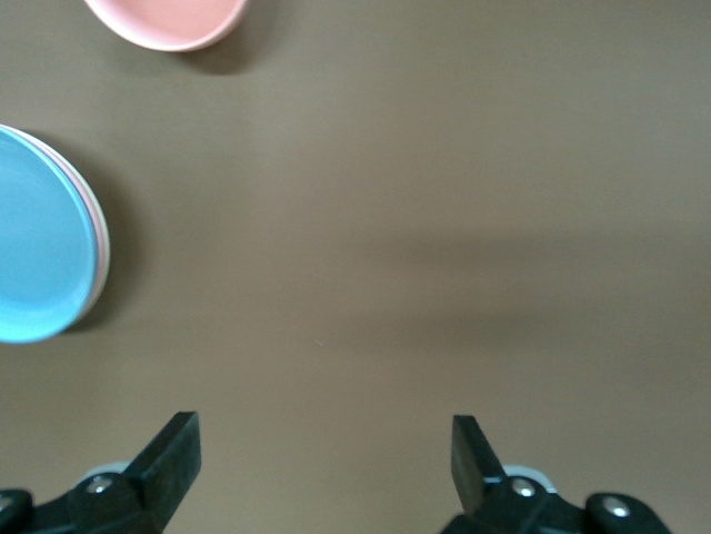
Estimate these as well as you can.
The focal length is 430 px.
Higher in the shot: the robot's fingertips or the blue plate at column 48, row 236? The blue plate at column 48, row 236
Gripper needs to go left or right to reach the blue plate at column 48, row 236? Left
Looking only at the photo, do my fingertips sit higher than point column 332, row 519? Yes
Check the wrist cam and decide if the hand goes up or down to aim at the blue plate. Up
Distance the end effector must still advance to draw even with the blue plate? About 0.231 metres
